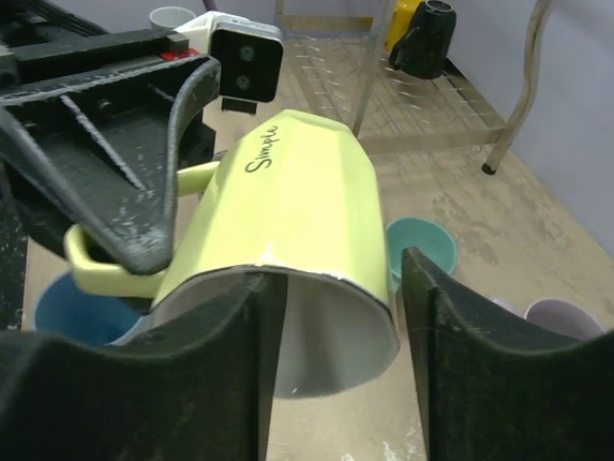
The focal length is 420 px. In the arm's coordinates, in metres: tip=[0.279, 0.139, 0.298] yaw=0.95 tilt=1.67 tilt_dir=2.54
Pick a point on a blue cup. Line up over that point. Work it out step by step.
Blue cup: pixel (95, 321)
Spot straight below the gripper: (343, 253)
Gap right in the image ~ -0.178 m
Gap up in the image ~ 0.091 m (as if seen from straight overhead; perspective puts the point's pixel below the landing spot)
Image right, in the arm's axes = (cos(yaw), sin(yaw)) = (cos(0.95), sin(0.95)) = (0.582, 0.813)
Image up, in the arm's axes = (-sin(yaw), cos(yaw)) = (-0.813, 0.582)
Move = gap right * image right + gap up * image up = -0.178 * (0.582, 0.813) + 0.091 * (-0.813, 0.582) = (-0.178, -0.092) m
Target = tip + move = (0.279, 0.139) + (-0.178, -0.092) = (0.101, 0.047) m
Distance to move = sqrt((-0.178)**2 + (-0.092)**2) = 0.200 m
Lined up before moving (within 0.02 m)? 0.200 >= 0.02, so no
